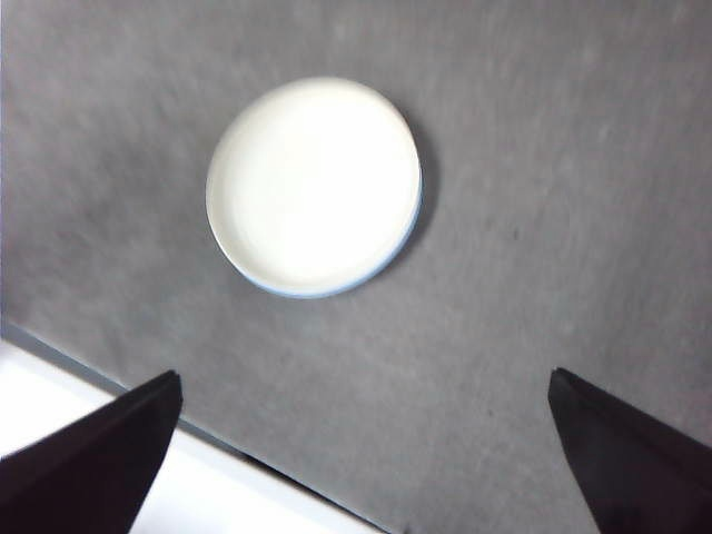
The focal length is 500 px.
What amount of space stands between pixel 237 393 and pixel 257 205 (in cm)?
17.8

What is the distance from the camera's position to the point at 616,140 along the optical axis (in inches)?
17.07

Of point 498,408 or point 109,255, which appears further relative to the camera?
point 109,255

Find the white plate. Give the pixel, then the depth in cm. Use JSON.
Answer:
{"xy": [314, 184], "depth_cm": 48.1}

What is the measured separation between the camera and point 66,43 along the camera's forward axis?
0.65 m

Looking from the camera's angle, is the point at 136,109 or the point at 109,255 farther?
the point at 136,109

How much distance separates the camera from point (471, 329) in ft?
1.34

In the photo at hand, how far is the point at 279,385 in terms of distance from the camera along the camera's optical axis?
43.3cm

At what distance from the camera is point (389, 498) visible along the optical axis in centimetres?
38.1

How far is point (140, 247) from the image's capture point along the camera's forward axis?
1.694 ft

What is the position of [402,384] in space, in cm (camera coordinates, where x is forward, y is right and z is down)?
(40.7, 3.0, 9.7)

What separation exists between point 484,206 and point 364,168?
116mm

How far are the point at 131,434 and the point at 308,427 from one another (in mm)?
329

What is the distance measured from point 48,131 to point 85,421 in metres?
0.63

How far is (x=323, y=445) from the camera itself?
40.7cm

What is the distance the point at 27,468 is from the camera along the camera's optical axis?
79mm

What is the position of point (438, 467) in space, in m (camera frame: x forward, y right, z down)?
(0.381, 0.056, 0.153)

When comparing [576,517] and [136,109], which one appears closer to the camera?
[576,517]
